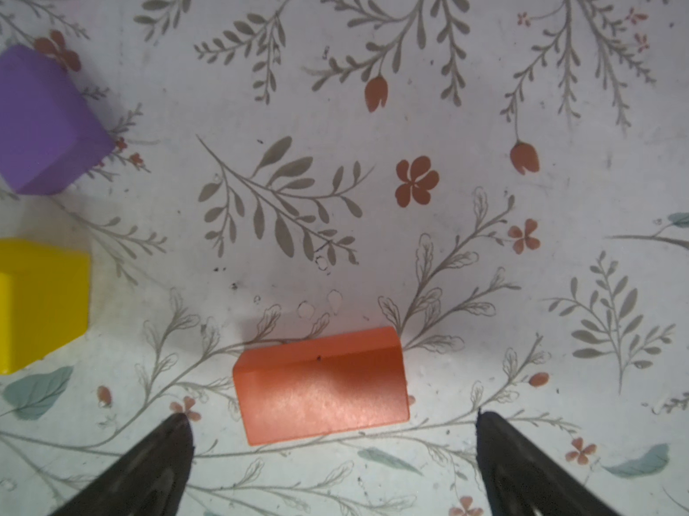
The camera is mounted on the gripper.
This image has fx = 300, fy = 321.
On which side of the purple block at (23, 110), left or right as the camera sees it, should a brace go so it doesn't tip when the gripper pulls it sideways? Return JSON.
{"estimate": "right"}
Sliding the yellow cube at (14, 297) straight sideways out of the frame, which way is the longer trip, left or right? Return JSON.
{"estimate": "right"}
